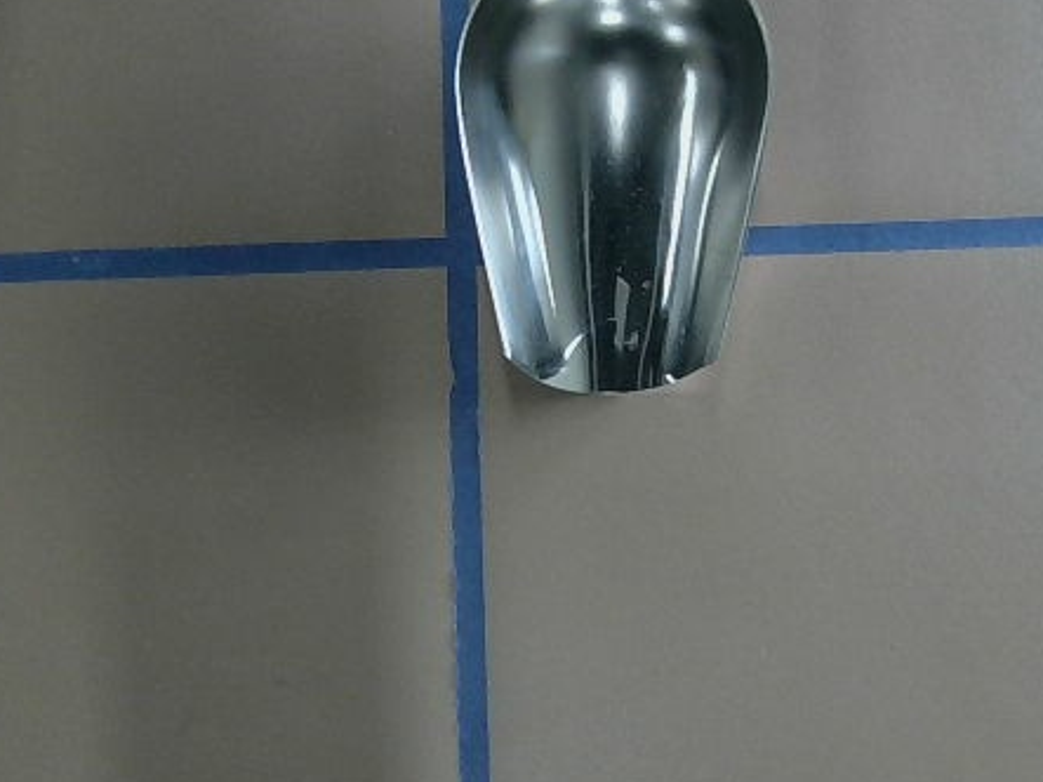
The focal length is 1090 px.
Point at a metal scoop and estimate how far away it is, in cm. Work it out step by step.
Pixel: (615, 60)
Endpoints: (460, 56), (766, 56)
Span in pixels = 766 - 460 = 306 px
Real span: about 9.4 cm
Distance = focal length * real span / span in pixels = 1090 * 9.4 / 306 = 33.5 cm
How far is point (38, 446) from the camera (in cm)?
35.7
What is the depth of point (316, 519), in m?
0.360
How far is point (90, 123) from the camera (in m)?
0.366
